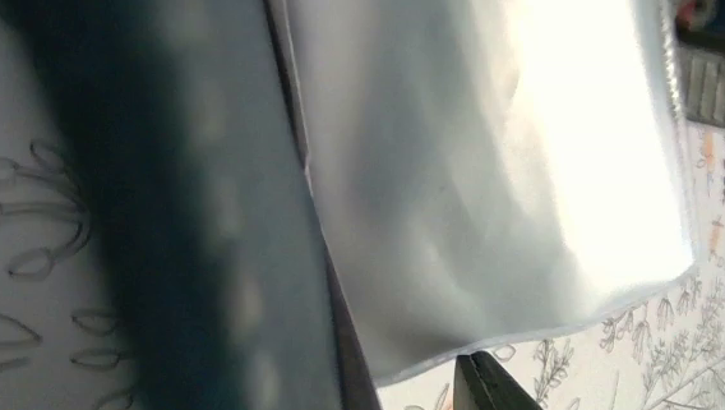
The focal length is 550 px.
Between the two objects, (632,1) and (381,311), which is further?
(381,311)

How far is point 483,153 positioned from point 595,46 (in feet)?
0.07

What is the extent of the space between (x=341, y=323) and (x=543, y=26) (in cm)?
5.5

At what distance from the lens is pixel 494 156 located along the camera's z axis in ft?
0.27

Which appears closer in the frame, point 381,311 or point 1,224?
point 1,224

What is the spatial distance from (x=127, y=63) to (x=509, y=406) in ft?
0.22

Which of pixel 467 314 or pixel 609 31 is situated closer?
pixel 609 31

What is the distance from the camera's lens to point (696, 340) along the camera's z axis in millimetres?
246

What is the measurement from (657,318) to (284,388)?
184mm

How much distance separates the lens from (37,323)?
74 mm

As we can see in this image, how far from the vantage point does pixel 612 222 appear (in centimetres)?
8.8

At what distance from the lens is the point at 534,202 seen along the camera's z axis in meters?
0.09

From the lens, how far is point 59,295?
7.5 cm

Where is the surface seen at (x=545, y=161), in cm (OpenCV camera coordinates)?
(2.8, -0.7, 8.2)

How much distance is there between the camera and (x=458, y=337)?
0.10 meters

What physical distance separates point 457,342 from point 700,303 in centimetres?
20.5

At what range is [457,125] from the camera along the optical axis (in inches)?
3.17

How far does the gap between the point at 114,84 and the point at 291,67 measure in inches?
0.94

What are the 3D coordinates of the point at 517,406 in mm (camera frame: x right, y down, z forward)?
(20, 26, 71)

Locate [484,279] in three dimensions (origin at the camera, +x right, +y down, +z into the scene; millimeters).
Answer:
(20, 12, 91)

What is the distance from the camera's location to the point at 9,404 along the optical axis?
0.236 ft
